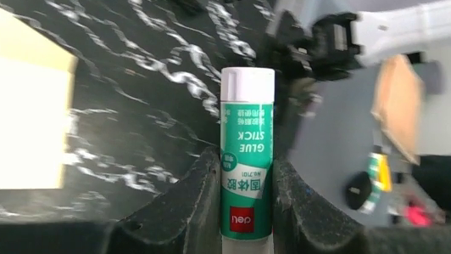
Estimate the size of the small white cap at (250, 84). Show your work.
True span ≈ 1.9 cm
Opposite edges: (220, 84), (274, 84)
Apparent span = 274 − 220 = 54 px
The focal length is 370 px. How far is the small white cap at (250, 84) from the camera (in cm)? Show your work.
Depth = focal length × true span / apparent span = 370 × 1.9 / 54 = 13.0 cm
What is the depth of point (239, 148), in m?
0.126
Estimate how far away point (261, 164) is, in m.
0.127
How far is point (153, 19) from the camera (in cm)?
44.0
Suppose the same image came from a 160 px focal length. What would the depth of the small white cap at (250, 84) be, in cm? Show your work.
Depth = focal length × true span / apparent span = 160 × 1.9 / 54 = 5.6 cm
